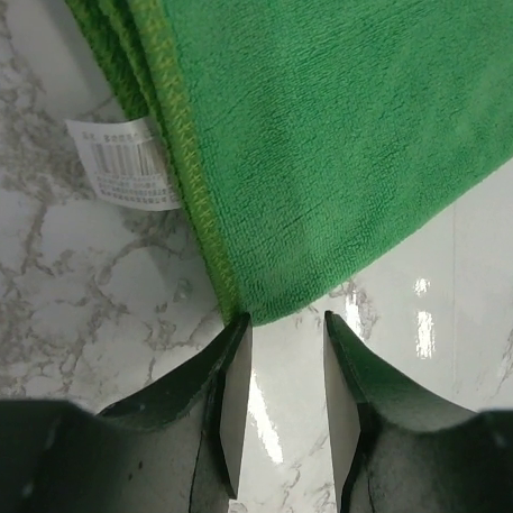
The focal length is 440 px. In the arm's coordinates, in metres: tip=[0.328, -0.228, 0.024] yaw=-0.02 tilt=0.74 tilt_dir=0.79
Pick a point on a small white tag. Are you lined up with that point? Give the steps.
Small white tag: pixel (120, 154)
Spot straight below the gripper: (284, 325)
Error right in the image ≈ -0.046 m
Error up in the image ≈ 0.060 m
Image right, in the arm's axes = (cos(yaw), sin(yaw)) = (cos(-0.02), sin(-0.02)) = (1.000, -0.020)
Image up, in the arm's axes = (-sin(yaw), cos(yaw)) = (0.020, 1.000)
Move = error right × image right + error up × image up = -0.046 × (1.000, -0.020) + 0.060 × (0.020, 1.000) = (-0.045, 0.061) m
New position = tip + move = (0.328, -0.228) + (-0.045, 0.061) = (0.283, -0.167) m
Length of the move = √((-0.045)² + 0.061²) = 0.076 m
Lined up (within 0.02 m)? 0.076 ≥ 0.02, so no
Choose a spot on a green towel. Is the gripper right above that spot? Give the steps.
Green towel: pixel (324, 124)
Spot straight below the gripper: (284, 325)
Error right in the image ≈ 0.012 m
Error up in the image ≈ 0.065 m
Image right, in the arm's axes = (cos(yaw), sin(yaw)) = (cos(-0.02), sin(-0.02)) = (1.000, -0.020)
Image up, in the arm's axes = (-sin(yaw), cos(yaw)) = (0.020, 1.000)
Move = error right × image right + error up × image up = 0.012 × (1.000, -0.020) + 0.065 × (0.020, 1.000) = (0.013, 0.065) m
New position = tip + move = (0.328, -0.228) + (0.013, 0.065) = (0.341, -0.163) m
Length of the move = √(0.013² + 0.065²) = 0.066 m
Lined up (within 0.02 m)? 0.066 ≥ 0.02, so no
